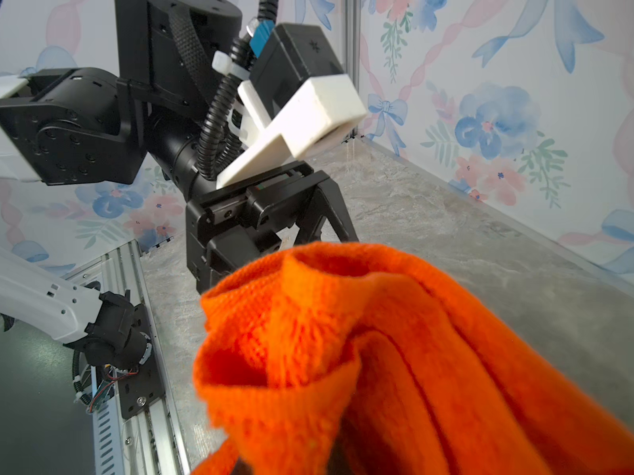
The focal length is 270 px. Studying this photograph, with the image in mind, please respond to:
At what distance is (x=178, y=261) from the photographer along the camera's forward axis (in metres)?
0.607

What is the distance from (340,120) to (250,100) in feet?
0.145

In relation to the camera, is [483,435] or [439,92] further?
[439,92]

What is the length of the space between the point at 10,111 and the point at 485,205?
743 millimetres

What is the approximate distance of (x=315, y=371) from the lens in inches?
2.43

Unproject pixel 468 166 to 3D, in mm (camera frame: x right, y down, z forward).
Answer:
(342, -152, 638)

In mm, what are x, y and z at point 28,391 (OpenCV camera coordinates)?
(-525, 263, 438)

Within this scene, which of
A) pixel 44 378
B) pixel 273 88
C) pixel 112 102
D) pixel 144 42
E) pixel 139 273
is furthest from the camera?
pixel 139 273

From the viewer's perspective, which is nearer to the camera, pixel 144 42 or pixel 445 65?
pixel 144 42

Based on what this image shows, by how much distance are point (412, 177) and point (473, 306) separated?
67.5cm

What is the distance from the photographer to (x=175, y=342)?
0.484 m

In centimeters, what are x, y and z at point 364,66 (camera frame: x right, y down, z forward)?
(12.6, -43.8, 74.5)

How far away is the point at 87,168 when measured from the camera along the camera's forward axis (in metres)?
0.182

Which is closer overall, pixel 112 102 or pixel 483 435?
pixel 483 435

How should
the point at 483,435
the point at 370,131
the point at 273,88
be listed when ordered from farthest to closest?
the point at 370,131 > the point at 273,88 > the point at 483,435

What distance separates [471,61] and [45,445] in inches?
38.13

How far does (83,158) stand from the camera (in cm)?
17.6

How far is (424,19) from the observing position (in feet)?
1.851

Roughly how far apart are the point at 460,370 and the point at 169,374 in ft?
1.701

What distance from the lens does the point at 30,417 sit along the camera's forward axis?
1.354ft

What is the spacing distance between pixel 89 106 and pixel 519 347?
0.251 meters

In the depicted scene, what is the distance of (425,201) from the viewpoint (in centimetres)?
65.0

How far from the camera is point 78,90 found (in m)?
0.169
